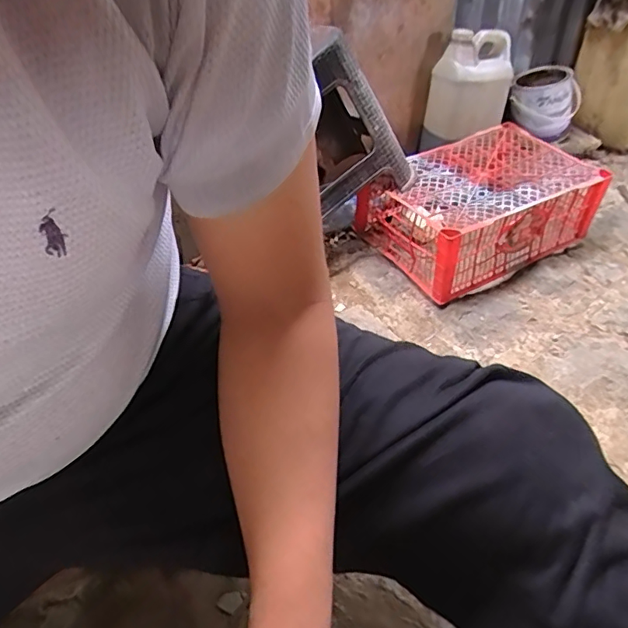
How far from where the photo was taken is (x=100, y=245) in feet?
0.846

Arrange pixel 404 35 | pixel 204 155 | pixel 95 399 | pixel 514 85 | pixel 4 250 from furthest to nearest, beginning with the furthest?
pixel 514 85 > pixel 404 35 > pixel 95 399 > pixel 204 155 > pixel 4 250

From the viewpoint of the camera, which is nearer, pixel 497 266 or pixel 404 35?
pixel 497 266

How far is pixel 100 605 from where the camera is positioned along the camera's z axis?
23.02 inches

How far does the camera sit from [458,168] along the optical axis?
96.4 cm

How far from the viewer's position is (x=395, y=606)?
59.3 cm

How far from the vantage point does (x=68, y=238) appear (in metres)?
0.241

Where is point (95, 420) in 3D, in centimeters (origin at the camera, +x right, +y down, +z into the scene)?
(-15.2, 7.4, 35.4)

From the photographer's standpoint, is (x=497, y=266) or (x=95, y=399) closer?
(x=95, y=399)

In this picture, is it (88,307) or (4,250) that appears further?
(88,307)

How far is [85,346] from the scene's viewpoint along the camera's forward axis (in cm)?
31.8

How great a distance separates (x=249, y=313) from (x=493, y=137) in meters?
0.846

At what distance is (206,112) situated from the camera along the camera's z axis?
0.253 meters

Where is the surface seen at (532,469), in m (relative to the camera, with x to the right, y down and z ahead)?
(0.172, 0.122, 0.400)

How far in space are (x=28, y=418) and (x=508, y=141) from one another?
980mm

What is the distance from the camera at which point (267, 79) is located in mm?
258

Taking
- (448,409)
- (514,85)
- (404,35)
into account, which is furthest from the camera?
(514,85)

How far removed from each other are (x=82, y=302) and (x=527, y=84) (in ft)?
3.882

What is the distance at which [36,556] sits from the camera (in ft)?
1.286

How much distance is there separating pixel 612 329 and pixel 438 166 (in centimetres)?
42.1

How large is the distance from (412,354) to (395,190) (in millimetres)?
516

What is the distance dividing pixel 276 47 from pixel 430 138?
1006mm

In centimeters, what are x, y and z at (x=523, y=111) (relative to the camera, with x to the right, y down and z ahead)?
(48.4, -46.8, 117.8)
